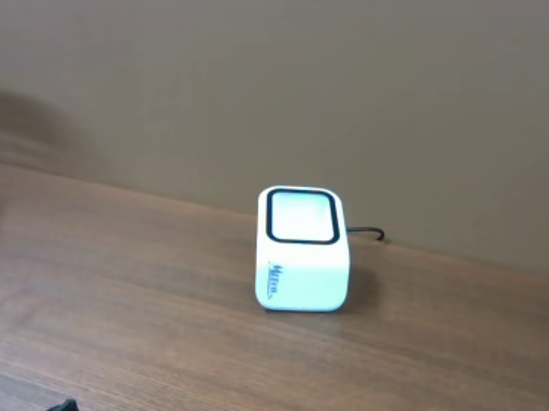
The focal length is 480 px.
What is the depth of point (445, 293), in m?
0.53
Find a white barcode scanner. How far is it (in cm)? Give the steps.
Position in the image: (301, 275)
Edges: (256, 247), (347, 250)
Size in the image = √((347 − 256)² + (250 − 247)²) = 91 px
Actual size ≈ 8.7 cm
Distance = focal length × actual size / size in the image = 480 × 8.7 / 91 = 45.9 cm
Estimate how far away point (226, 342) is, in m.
0.42
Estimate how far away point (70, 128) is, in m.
0.72
